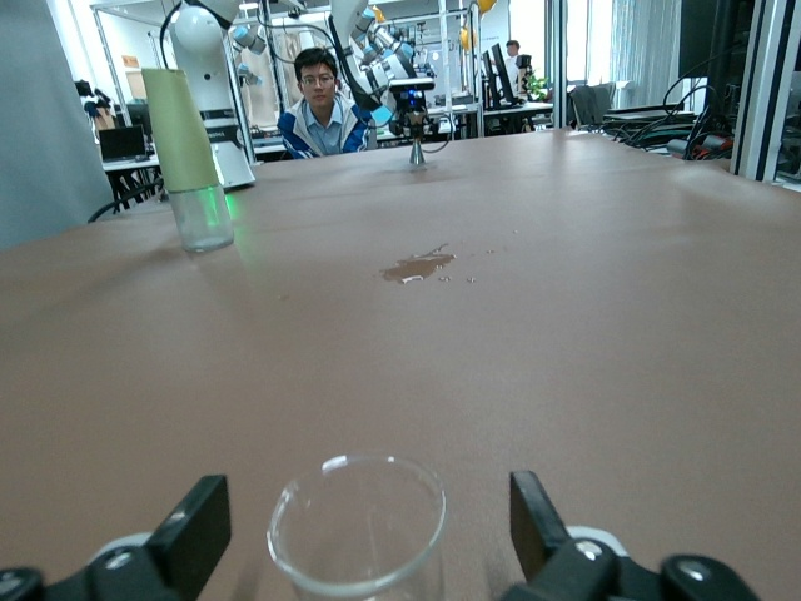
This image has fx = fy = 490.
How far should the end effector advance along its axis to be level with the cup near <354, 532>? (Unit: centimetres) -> About 3.3 cm.
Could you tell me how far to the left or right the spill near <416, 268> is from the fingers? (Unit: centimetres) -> For the spill near <416, 268>: 2.7 cm to the right.
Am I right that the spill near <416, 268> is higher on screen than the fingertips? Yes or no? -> Yes.
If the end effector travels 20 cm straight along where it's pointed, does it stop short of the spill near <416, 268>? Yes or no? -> Yes
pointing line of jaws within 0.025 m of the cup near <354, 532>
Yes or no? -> No
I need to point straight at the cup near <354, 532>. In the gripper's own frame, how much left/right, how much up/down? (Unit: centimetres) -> Aligning the claw with the cup near <354, 532> in gripper coordinates takes 0.9 cm to the left and 4.0 cm down.
